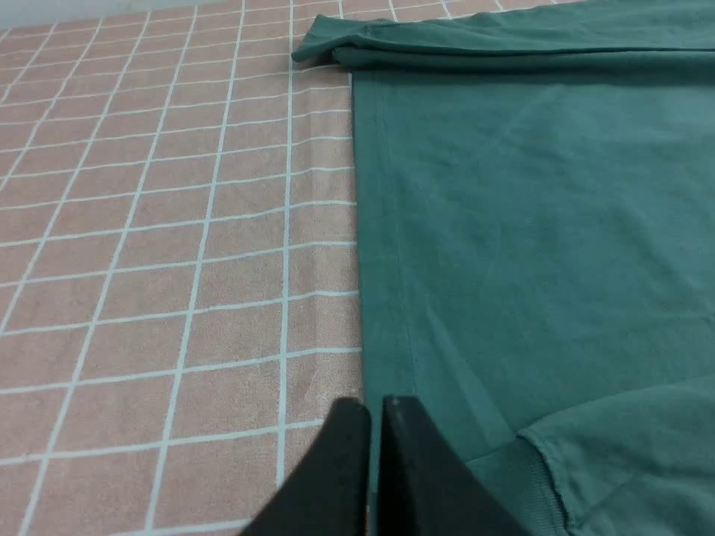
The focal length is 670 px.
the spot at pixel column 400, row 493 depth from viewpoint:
8.9 cm
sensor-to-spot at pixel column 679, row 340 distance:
29.3 cm
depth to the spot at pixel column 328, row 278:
34.9 cm
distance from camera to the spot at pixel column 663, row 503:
23.8 cm
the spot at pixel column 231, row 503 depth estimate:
25.4 cm
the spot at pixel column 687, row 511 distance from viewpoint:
23.5 cm
